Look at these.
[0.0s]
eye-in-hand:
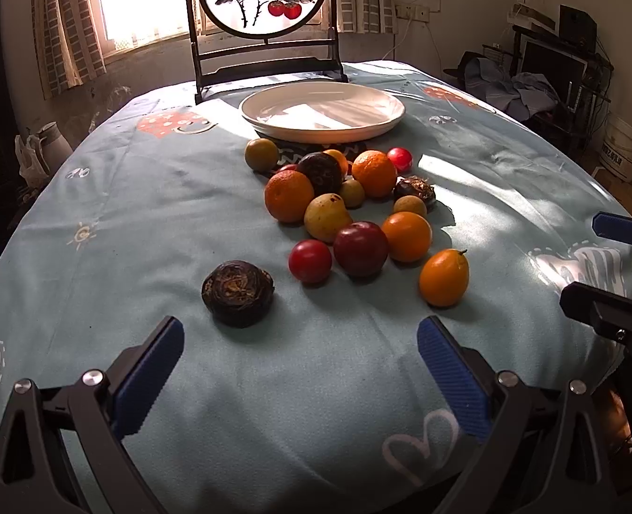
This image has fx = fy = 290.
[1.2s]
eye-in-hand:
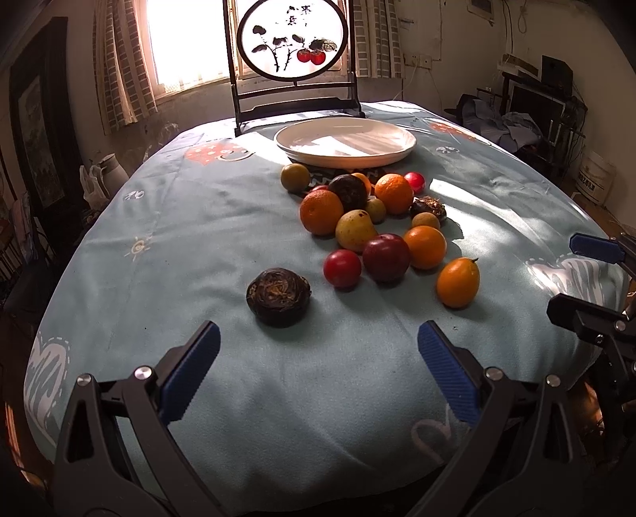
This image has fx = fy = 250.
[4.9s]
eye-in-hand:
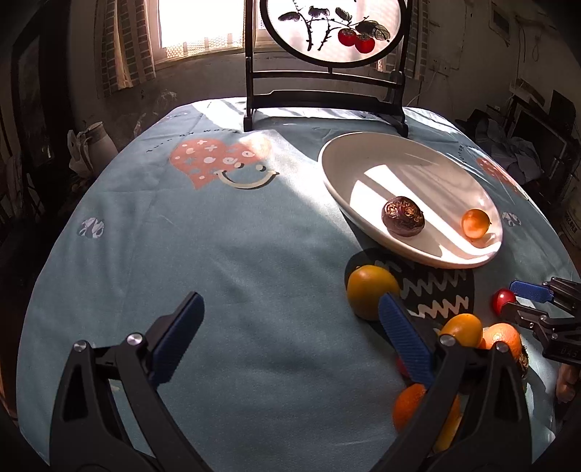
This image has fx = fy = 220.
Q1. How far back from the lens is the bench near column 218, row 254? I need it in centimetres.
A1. It's roughly 18.8 centimetres from the lens.

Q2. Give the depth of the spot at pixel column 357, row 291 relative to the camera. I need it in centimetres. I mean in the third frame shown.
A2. It's roughly 14.4 centimetres from the lens.

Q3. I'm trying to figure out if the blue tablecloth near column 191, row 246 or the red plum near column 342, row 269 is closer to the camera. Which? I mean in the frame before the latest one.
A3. The red plum is the nearer one.

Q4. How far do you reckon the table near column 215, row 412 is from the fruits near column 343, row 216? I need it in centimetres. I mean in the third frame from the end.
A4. I get 16.1 centimetres.

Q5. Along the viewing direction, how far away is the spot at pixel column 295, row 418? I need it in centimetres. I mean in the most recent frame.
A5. About 10.4 centimetres.

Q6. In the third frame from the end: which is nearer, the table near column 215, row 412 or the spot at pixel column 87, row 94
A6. the table near column 215, row 412

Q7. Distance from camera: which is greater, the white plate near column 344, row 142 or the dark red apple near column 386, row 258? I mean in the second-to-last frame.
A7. The farther one is the white plate.

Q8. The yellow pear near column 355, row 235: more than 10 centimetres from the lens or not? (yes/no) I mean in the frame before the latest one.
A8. yes

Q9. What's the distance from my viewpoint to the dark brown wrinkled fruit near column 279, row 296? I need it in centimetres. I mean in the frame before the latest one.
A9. Looks like 16.8 centimetres.

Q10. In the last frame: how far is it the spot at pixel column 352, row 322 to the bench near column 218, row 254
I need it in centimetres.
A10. ~12.4 centimetres

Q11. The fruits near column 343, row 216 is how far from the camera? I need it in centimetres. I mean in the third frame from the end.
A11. That's 21.9 centimetres.

